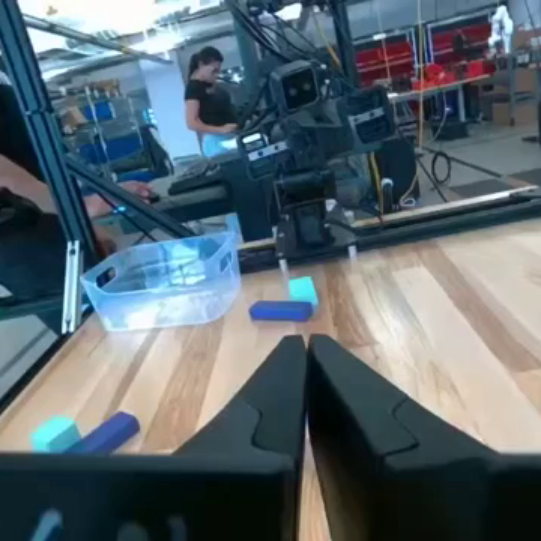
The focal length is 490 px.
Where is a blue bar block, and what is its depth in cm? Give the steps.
Location: (269, 310)
Endpoints: (250, 311), (313, 311)
Span in the image = 313 - 250 = 63 px
True span ~ 7.9 cm
Distance from the camera = focal length * true span / span in the image = 490 * 7.9 / 63 = 61.4 cm
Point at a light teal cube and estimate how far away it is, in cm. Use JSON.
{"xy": [54, 436], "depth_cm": 40.1}
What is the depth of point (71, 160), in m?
0.728
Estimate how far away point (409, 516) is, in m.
0.051
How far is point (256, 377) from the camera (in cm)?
8.3
